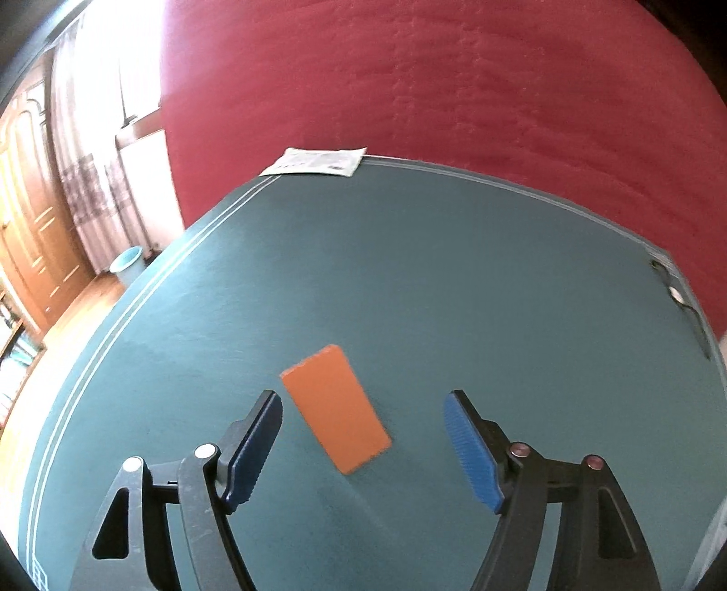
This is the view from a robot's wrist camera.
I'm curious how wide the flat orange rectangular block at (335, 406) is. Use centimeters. Approx. 2.9 centimeters
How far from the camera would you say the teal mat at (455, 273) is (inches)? Approx. 8.5 inches
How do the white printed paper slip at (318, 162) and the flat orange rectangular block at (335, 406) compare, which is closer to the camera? The flat orange rectangular block
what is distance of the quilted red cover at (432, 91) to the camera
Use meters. Approx. 0.318 meters
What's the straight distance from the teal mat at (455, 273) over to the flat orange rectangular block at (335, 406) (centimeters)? Approx. 15.1 centimeters
